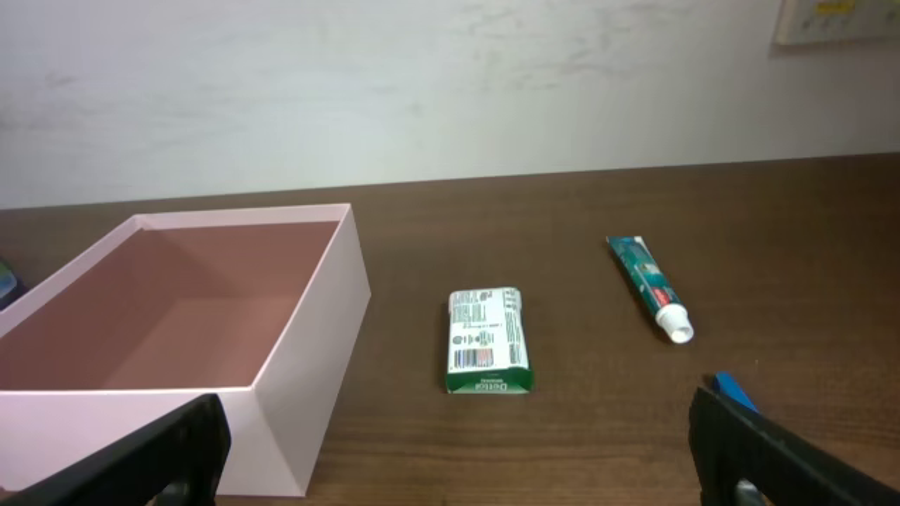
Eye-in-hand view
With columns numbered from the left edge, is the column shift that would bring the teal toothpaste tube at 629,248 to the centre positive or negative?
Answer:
Negative
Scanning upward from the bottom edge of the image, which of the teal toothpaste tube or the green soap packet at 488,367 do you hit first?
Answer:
The green soap packet
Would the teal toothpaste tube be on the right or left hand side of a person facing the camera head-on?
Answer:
Left
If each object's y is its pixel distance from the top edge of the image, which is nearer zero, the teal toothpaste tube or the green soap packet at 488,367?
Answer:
The teal toothpaste tube
